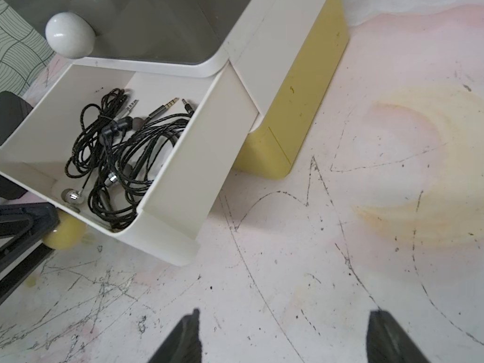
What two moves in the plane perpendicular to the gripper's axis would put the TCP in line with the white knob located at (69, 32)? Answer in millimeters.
left: 143 mm, up: 60 mm
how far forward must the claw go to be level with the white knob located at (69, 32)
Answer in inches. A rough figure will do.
about 6 in
